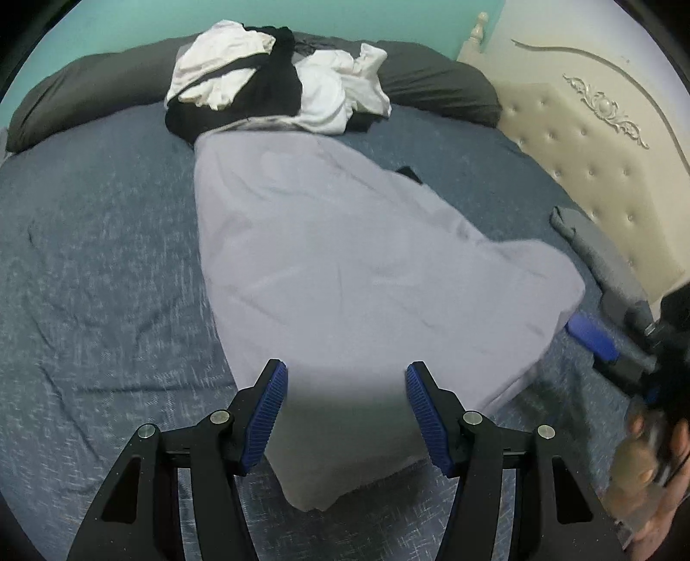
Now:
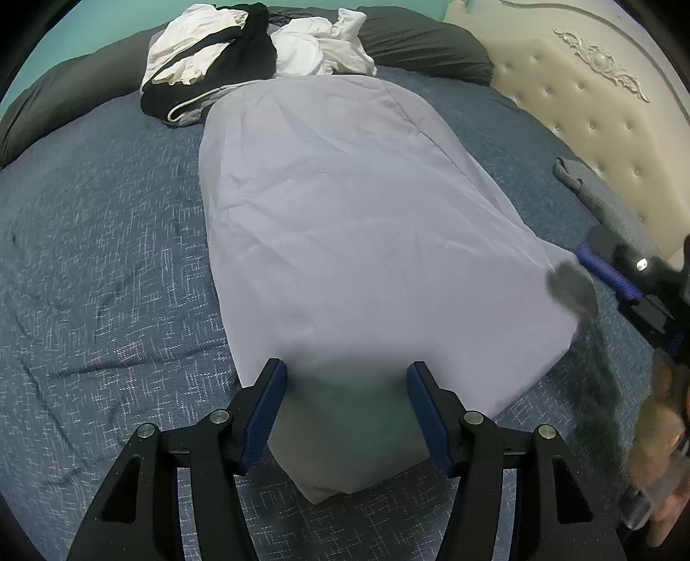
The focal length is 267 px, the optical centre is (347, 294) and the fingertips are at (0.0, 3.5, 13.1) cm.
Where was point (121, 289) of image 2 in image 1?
[159, 317]
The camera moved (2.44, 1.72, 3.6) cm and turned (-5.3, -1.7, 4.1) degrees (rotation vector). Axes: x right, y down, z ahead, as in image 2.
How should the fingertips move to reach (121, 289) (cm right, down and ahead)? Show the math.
In image 1: (159, 317)
Lens distortion: too large to triangulate
Depth by eye ~ 15.0 cm
Right of the camera ~ -17.3 cm
Down from the camera ~ -0.4 cm
From the fingertips = (right, down, depth) - fingertips = (-17.3, -0.4, 15.0) - (0.0, 3.5, 13.1) = (-17.3, -3.9, 1.9) cm
Would the fingertips close on that exact spot? no
